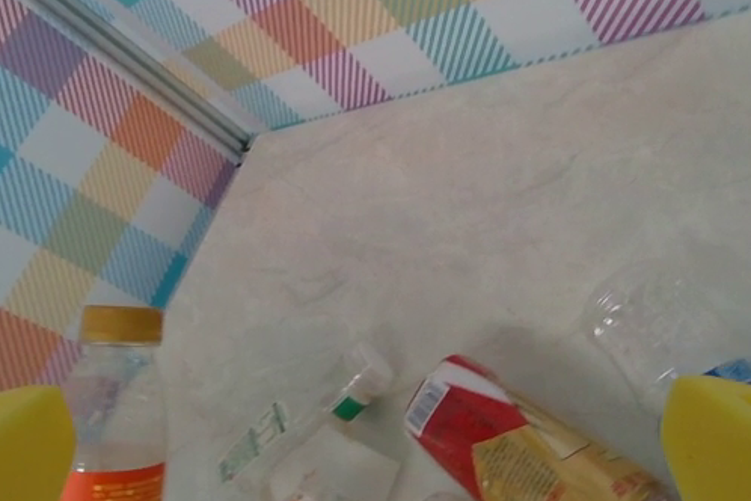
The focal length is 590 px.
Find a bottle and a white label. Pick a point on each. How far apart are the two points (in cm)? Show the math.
Bottle: pixel (112, 393), depth ≈ 27.7 cm
White label: pixel (424, 405), depth ≈ 35.6 cm
Offset in the image plane ≈ 16.0 cm
Depth offset = 35.6 - 27.7 = 7.9 cm
Distance = √(offset in the image plane² + depth offset²) = √(16.0² + 7.9²) = 17.8 cm
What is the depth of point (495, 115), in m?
0.563
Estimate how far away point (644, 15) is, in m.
0.493
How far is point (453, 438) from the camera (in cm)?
33.0
